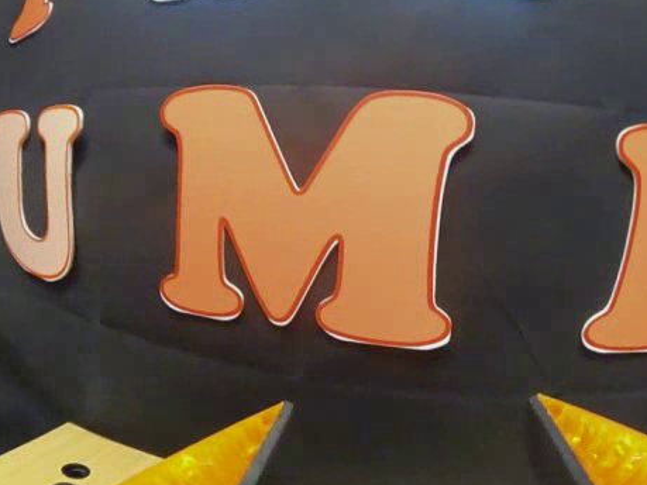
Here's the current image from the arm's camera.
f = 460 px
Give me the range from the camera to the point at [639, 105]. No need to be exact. I'd estimate 36 centimetres.
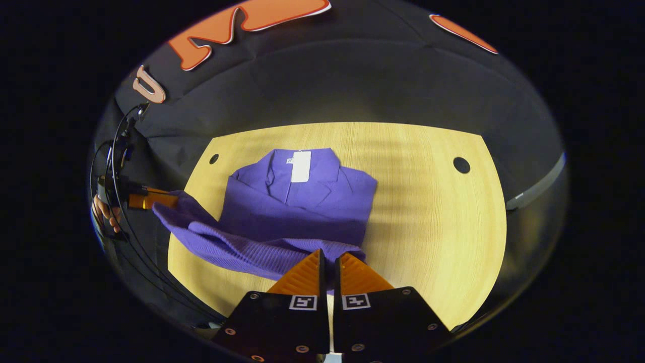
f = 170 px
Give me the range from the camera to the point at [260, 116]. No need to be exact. I'd estimate 44 centimetres.
